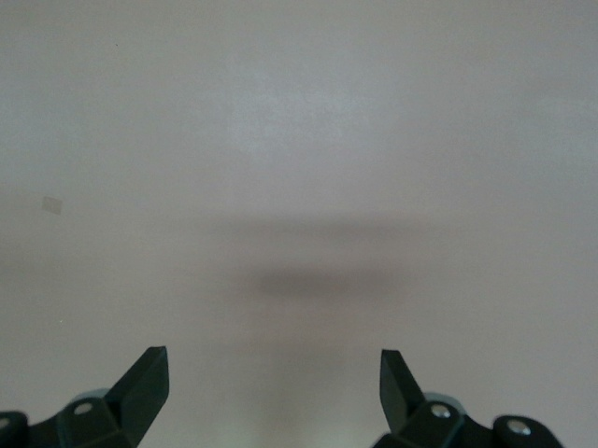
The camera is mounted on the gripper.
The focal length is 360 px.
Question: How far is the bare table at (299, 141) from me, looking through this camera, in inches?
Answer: 21.2 inches.

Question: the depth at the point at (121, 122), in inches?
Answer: 21.1 inches.

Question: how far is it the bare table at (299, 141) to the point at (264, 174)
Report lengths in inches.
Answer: 2.8 inches.

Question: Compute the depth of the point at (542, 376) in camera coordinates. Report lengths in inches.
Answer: 23.9 inches.

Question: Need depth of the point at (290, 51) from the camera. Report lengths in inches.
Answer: 20.3 inches.

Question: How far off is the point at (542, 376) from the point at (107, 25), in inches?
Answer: 34.6 inches.

